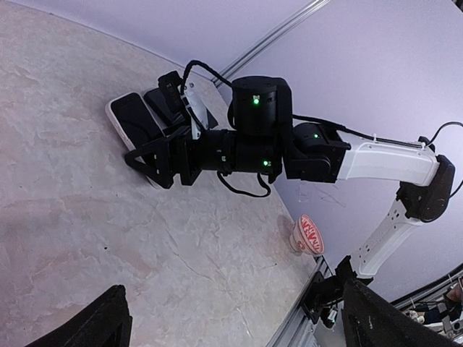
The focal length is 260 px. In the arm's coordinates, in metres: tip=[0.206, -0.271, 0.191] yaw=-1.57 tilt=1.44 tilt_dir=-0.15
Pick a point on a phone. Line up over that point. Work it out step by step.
Phone: pixel (127, 111)
Going straight down, the gripper lands at: (81, 340)
Gap right in the picture ~ -0.073 m (measured in the arm's xy plane; from this camera angle, the point appears right of the landing spot)
Gap up in the picture ~ 0.288 m
Picture right, in the arm's axes = (cos(yaw), sin(yaw)) = (cos(-1.57), sin(-1.57)) = (0.001, -1.000)
Picture up, in the arm's axes = (-sin(yaw), cos(yaw)) = (1.000, 0.001)
Move = gap right * picture right + gap up * picture up = -0.073 * (0.001, -1.000) + 0.288 * (1.000, 0.001) = (0.288, 0.073) m
Goal = tip + move = (0.206, -0.271) + (0.288, 0.073) = (0.494, -0.198) m
Length of the move = sqrt(0.288**2 + 0.073**2) = 0.297 m
Lined up to begin with (within 0.02 m)? 0.297 >= 0.02, so no
